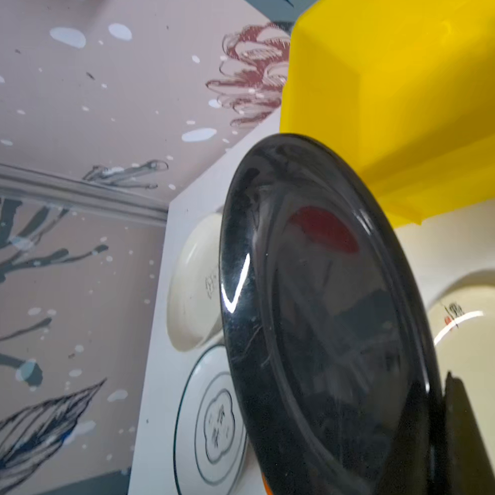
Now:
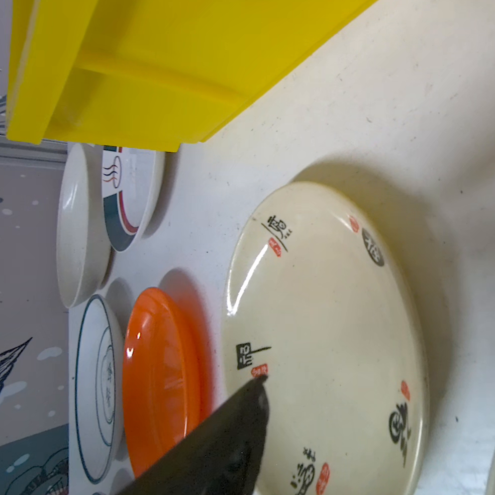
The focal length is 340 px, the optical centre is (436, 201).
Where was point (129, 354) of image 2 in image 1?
hidden
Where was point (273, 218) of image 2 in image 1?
[453, 304]
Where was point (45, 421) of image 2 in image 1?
[103, 465]
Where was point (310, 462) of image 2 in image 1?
hidden
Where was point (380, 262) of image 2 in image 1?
out of view
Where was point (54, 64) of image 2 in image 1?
hidden
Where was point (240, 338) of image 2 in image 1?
hidden
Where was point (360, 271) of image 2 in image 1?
out of view
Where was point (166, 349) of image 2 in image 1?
hidden
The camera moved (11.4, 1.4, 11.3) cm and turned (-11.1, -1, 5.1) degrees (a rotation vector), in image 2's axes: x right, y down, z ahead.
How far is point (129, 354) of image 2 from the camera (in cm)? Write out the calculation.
Match in image 1: hidden, so can't triangulate
Depth ≈ 30.9 cm
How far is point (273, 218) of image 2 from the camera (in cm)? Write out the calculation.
Match in image 1: (453, 304)
Lens distortion: small, but non-square pixels can throw off triangulation
Depth ≈ 18.6 cm
